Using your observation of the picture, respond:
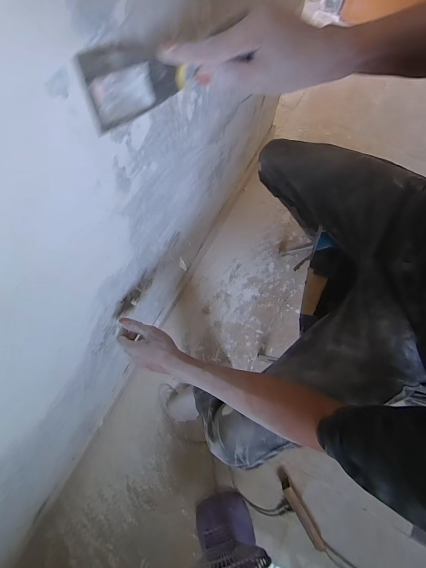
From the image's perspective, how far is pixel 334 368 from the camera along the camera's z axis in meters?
0.46

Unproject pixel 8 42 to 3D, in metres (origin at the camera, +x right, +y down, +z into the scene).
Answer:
(-0.128, -0.151, 0.166)

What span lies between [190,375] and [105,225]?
264 millimetres

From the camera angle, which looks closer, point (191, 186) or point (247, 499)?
point (191, 186)

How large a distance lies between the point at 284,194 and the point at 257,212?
1.232 ft

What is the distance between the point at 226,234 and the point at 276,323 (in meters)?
0.36

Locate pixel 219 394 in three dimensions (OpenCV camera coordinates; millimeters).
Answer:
(10, 168, 448)

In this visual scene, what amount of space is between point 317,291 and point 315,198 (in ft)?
0.65

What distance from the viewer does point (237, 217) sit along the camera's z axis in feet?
3.44

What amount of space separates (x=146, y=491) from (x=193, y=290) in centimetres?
63.1

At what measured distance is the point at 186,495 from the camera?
95.6 centimetres

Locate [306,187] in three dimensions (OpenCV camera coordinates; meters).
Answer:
(0.199, -0.207, 0.602)

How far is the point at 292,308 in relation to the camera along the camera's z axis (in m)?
0.99

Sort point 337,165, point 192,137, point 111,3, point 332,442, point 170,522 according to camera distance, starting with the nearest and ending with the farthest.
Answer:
1. point 111,3
2. point 332,442
3. point 192,137
4. point 337,165
5. point 170,522

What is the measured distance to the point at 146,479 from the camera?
898 mm

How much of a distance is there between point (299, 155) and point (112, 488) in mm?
1058

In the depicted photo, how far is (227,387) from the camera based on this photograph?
0.44 meters

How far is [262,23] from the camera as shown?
23.1 cm

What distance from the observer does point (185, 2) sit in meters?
0.29

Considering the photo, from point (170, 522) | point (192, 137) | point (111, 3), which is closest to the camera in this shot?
point (111, 3)

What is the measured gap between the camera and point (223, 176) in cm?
76.0

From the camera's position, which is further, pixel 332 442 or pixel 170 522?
pixel 170 522

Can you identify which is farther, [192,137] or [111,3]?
[192,137]
